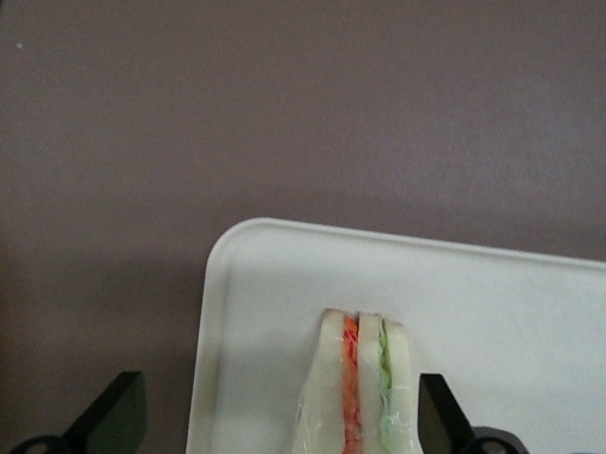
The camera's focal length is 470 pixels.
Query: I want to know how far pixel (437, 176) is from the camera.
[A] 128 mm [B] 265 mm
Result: B
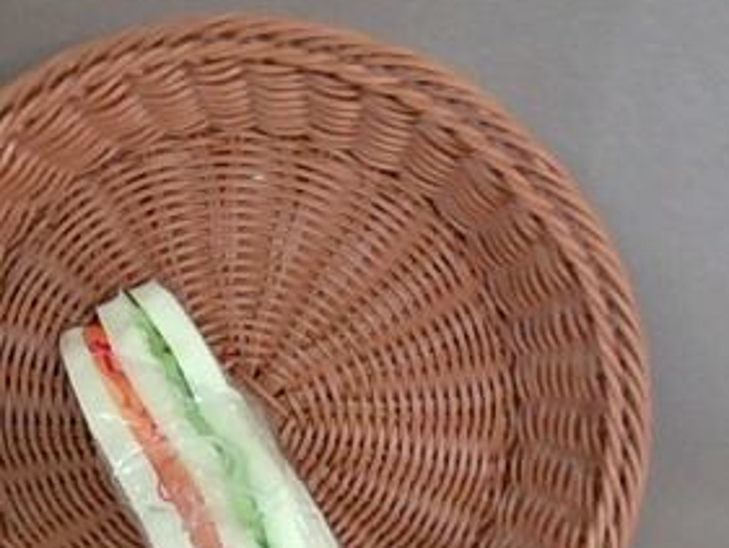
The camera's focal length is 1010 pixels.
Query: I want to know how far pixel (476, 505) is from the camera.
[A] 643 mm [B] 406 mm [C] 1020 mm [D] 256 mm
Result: B
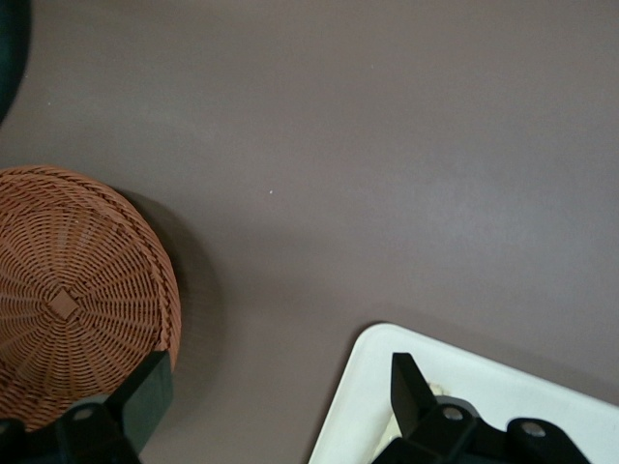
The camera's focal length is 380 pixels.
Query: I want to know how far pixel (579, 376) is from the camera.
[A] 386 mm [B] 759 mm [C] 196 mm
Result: A
